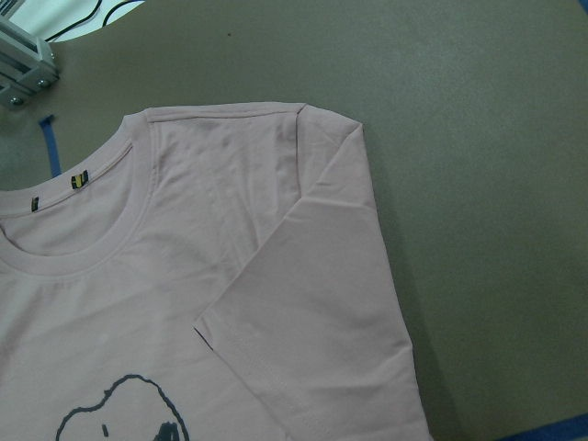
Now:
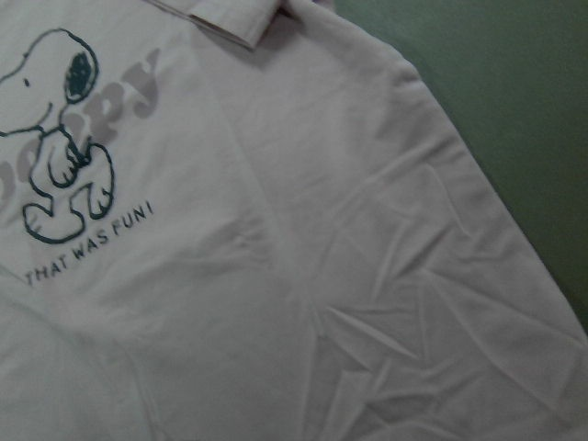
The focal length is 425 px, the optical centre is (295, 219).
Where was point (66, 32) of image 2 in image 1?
[155, 387]
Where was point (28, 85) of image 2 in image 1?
[105, 434]
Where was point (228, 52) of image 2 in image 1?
out of view
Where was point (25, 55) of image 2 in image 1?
[106, 393]
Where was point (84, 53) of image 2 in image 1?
[174, 426]
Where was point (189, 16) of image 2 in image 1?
out of view
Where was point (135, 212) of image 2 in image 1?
out of view
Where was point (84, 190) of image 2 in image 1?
out of view
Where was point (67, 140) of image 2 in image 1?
out of view
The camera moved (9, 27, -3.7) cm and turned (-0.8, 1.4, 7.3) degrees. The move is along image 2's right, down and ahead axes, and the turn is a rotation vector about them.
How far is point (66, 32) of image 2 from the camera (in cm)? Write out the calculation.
Match in image 1: (155, 387)
Lens distortion: small
With the camera's turn undone = (155, 387) rotated by (0.8, -1.4, -7.3) degrees = (167, 399)
Shift in y = 399 - 32 = 367 px
Pixels from centre = 399 - 219 = 180 px
Depth = (focal length * move down - pixels from centre * move ahead) / shift = (425 * 27 - 180 * (-3.7)) / 367 = (11475 - (-666)) / 367 = 12141 / 367 = 33.1 cm
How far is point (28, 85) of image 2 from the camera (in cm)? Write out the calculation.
Match in image 1: (105, 434)
Lens distortion: small
With the camera's turn undone = (105, 434) rotated by (0.8, -1.4, -7.3) degrees = (123, 452)
Shift in y = 452 - 85 = 367 px
Pixels from centre = 452 - 219 = 233 px
Depth = (focal length * move down - pixels from centre * move ahead) / shift = (425 * 27 - 233 * (-3.7)) / 367 = (11475 - (-862.1)) / 367 = 12337.1 / 367 = 33.6 cm
